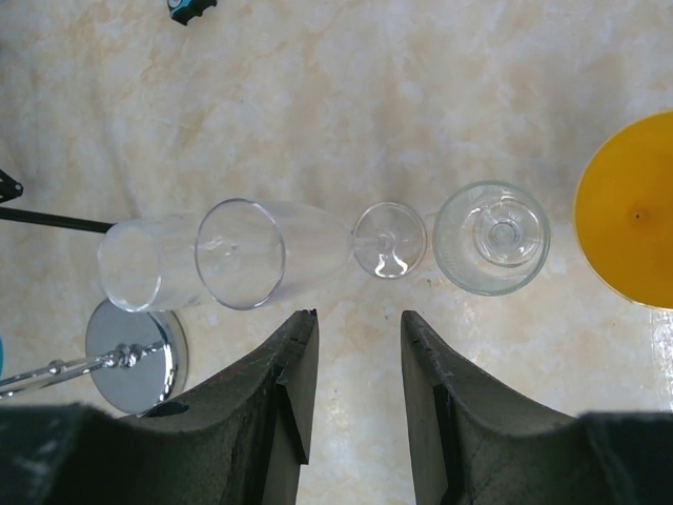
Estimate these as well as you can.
Question: Point [370, 168] and point [524, 95]: which one is nearer to the camera?
Answer: point [524, 95]

Question: Given point [188, 295] and point [643, 126], return the one closer to the camera.
Answer: point [643, 126]

Question: Which is farther away in this picture, point [333, 133] or point [63, 91]?
Answer: point [63, 91]

Question: Need depth of point [78, 336] from the camera. In centimeters, please. Roughly is fine. Digits only.
Answer: 60

Question: Estimate how far point [524, 95] lies from point [63, 91] in the physical scene. In centimeters, please. Roughly is fine. Digits only.
Answer: 55

Question: Can you estimate how far point [643, 126] is from point [333, 133]? In centimeters, please. Roughly is fine. Digits only.
Answer: 28

